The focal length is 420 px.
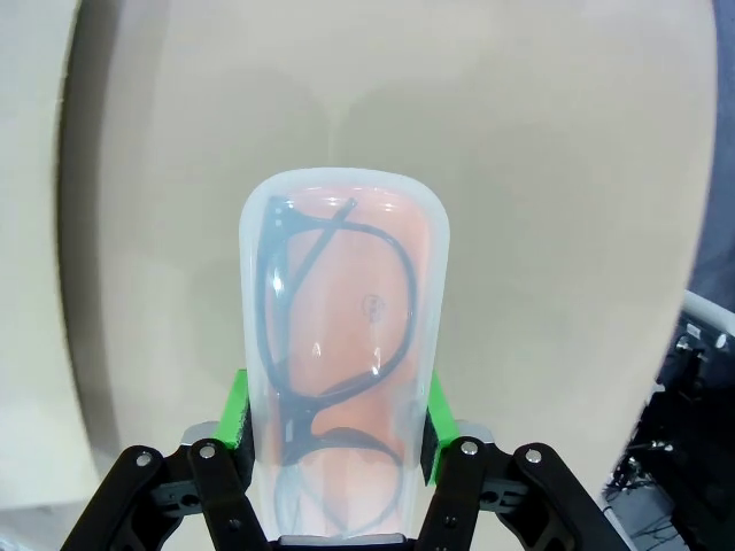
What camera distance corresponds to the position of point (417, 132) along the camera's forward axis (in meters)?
0.185

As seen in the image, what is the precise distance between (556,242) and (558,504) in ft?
0.508

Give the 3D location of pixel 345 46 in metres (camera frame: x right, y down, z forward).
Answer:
(-0.011, -0.110, 0.172)

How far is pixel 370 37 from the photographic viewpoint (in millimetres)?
170

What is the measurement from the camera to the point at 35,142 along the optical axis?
141mm

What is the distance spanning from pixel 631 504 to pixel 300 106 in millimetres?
2219

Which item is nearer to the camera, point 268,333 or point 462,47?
point 268,333

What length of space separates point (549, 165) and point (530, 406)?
0.461 ft

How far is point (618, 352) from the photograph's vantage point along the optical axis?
0.225 metres

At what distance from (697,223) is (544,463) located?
21.6 cm

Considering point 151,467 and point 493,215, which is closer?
point 151,467

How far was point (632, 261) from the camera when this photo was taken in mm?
208

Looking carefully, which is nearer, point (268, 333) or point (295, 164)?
point (268, 333)

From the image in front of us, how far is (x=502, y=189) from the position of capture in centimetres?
19.4

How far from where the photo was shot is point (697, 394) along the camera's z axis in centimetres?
115.2

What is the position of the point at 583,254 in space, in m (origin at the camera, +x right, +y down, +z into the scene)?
(0.118, -0.016, 0.206)

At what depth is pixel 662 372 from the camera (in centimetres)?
126.1

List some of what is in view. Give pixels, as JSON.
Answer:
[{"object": "pinkish translucent glasses case", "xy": [341, 346]}]
